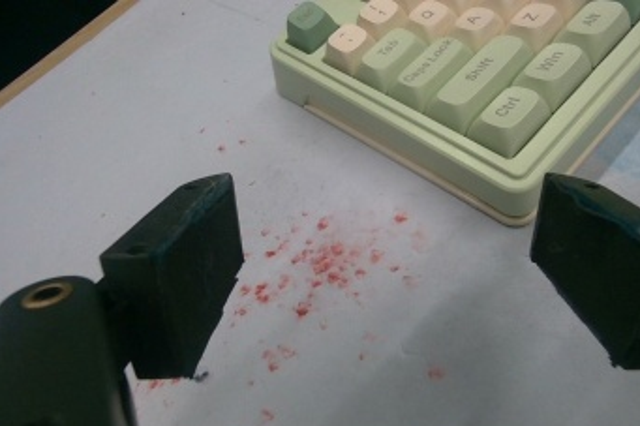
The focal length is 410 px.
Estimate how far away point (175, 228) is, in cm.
7.8
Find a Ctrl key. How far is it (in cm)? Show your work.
Pixel: (517, 113)
Endpoints: (486, 147), (535, 93)
Apparent size = √((535 - 486)² + (147 - 93)²) = 73 px
Actual size ≈ 2.3 cm
Depth = focal length · actual size / apparent size = 410 · 2.3 / 73 = 12.9 cm
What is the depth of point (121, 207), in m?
0.211
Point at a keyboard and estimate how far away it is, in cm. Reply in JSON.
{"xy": [483, 87], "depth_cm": 13.7}
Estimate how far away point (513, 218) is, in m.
0.137
